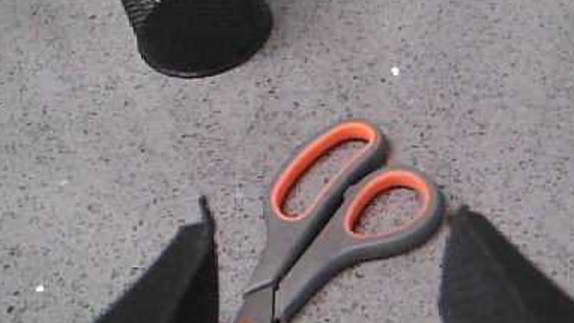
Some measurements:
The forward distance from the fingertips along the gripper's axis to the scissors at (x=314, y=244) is 7.2 inches.
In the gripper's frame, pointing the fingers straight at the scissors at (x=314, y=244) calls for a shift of 0.3 inches to the left and 4.6 inches down.
